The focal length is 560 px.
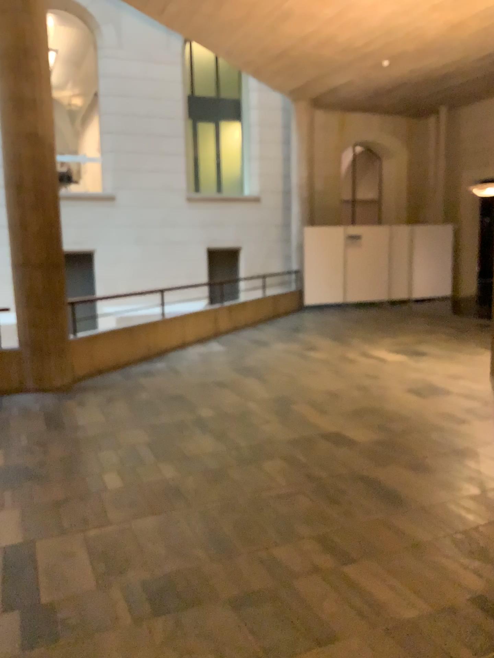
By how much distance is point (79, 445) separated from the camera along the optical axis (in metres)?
4.36

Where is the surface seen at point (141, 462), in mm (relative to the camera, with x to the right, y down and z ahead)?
(-765, 974, 3996)

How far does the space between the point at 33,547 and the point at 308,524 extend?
1468mm

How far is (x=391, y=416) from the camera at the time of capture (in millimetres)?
4824

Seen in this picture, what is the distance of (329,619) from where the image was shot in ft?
7.54

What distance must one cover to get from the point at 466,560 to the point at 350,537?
0.57 m

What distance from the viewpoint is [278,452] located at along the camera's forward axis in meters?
4.13

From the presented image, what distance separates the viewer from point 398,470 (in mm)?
3756

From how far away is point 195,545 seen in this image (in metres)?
2.90

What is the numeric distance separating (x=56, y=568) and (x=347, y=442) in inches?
91.8

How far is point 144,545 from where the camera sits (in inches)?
114

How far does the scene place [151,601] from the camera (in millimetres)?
2443

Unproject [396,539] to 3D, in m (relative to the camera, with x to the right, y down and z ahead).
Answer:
(0.77, 1.10, 2.88)

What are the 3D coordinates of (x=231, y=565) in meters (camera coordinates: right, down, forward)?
(-0.08, 1.16, 2.70)

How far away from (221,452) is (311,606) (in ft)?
6.08

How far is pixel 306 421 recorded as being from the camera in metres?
4.77
